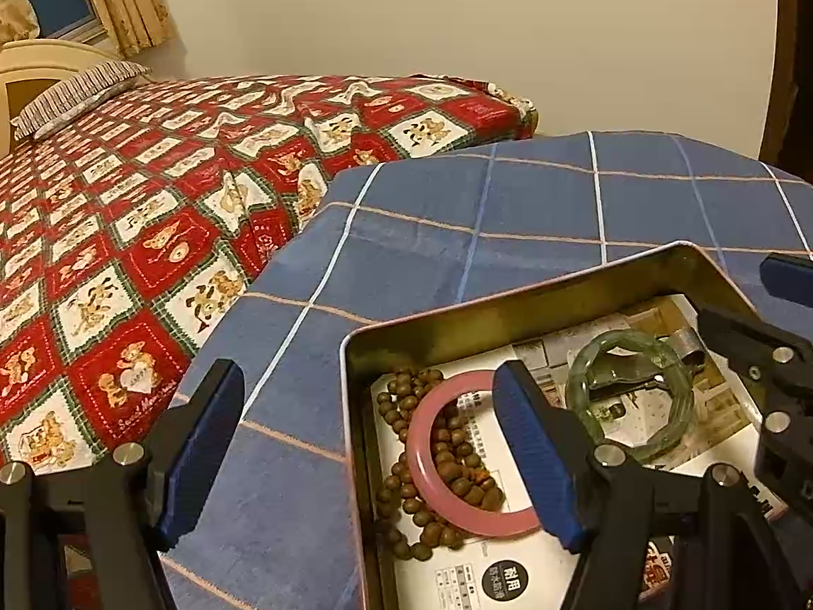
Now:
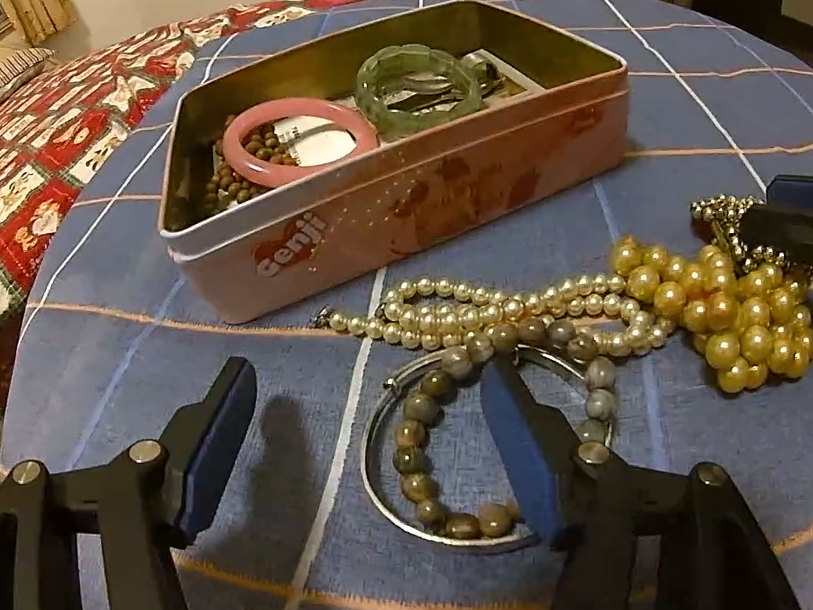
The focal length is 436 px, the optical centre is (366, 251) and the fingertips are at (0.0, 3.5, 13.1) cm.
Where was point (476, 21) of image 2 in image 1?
[692, 268]
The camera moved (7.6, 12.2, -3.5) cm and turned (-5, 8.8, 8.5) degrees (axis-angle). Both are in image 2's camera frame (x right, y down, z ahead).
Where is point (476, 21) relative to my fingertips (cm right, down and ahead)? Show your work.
In image 1: (692, 268)
Lens distortion: too large to triangulate
Depth by eye ≈ 25.9 cm
Right of the camera ≈ 7.5 cm
Down from the camera ≈ -15.5 cm
Offset = (right, down, depth) − fingertips = (7.5, -15.5, 25.9) − (0.0, 3.5, 13.1) = (7.5, -19.0, 12.8) cm
Between the fingers? no
